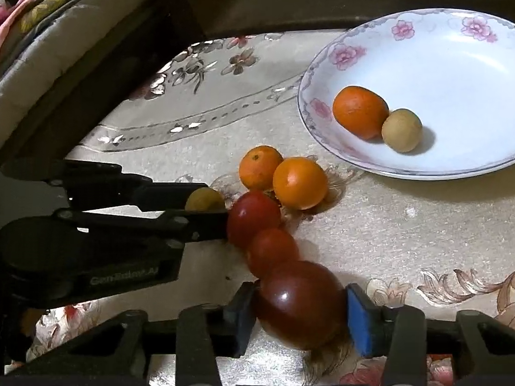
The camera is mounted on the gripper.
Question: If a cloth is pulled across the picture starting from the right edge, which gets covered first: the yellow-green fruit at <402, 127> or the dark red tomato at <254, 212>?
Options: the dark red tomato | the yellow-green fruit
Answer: the yellow-green fruit

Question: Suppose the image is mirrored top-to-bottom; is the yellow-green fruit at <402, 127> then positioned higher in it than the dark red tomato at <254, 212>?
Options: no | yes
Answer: no

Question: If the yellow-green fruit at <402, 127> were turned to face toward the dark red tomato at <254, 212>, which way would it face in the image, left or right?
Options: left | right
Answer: left

